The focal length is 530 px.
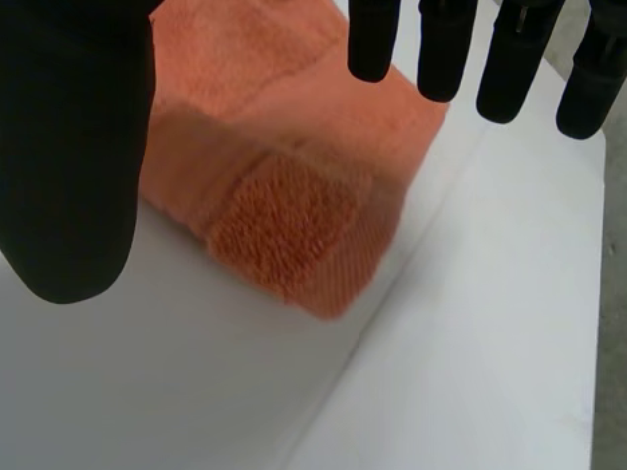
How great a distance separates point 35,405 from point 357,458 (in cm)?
9.3

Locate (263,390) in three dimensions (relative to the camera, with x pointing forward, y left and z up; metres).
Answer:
(0.158, 0.015, -0.047)

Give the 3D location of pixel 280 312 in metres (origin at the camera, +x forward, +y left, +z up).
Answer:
(0.178, 0.011, -0.026)

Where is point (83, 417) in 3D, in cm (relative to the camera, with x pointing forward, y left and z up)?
(12.8, 5.5, -4.4)

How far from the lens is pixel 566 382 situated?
0.26 m

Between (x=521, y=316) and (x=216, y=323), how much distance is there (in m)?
0.17

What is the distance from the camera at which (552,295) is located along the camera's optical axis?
0.964 ft

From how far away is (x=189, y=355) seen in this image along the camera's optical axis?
152mm

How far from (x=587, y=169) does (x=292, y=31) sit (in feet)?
1.08

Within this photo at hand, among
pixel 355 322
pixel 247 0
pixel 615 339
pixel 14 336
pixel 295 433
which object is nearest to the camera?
pixel 14 336

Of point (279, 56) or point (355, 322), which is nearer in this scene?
point (355, 322)

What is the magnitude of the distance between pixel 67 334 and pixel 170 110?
0.07 meters

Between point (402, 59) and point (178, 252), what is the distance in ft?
0.76

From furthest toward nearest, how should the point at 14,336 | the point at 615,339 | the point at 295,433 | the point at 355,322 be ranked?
the point at 615,339 > the point at 355,322 > the point at 295,433 > the point at 14,336

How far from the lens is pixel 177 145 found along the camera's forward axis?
155mm

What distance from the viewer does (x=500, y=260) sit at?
279mm

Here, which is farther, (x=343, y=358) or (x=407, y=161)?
(x=407, y=161)

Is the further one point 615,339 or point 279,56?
point 615,339

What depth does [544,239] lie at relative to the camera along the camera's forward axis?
32.5 cm

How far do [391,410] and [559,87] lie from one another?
49.9cm

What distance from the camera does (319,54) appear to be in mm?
265

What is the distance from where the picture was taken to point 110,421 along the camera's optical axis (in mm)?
131

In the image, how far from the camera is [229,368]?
156mm
